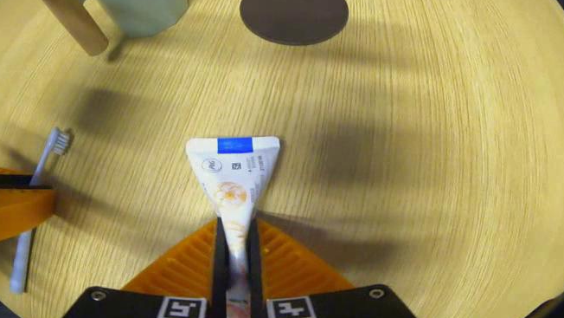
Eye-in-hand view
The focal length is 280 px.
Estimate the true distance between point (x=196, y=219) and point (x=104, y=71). Approx. 16.1 centimeters.
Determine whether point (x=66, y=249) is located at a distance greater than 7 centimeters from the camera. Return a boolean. True
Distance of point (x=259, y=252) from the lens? Approx. 12.1 centimeters.
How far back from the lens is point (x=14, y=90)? Approx. 18.6 centimeters.
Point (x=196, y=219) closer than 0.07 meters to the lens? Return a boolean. False
